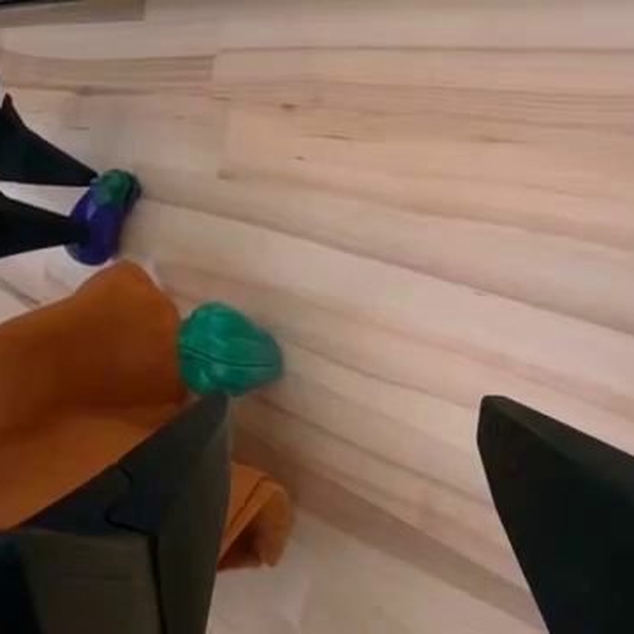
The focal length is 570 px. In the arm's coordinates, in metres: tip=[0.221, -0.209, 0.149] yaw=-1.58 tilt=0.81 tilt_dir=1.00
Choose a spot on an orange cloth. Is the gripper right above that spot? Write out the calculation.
Orange cloth: pixel (22, 414)
Going straight down, the gripper lands at: (586, 382)
Gap right in the picture: about -0.206 m
Gap up in the picture: about -0.019 m
Picture right, in the arm's axes = (cos(yaw), sin(yaw)) = (cos(-1.58), sin(-1.58)) = (-0.009, -1.000)
Picture up, in the arm's axes = (-sin(yaw), cos(yaw)) = (1.000, -0.009)
Move = gap right * picture right + gap up * picture up = -0.206 * (-0.009, -1.000) + (-0.019) * (1.000, -0.009) = (-0.017, 0.206) m
Target = tip + move = (0.221, -0.209) + (-0.017, 0.206) = (0.204, -0.003) m
Distance to move = sqrt((-0.017)^2 + 0.206^2) = 0.207 m
Lined up (within 0.02 m)? 0.207 >= 0.02, so no
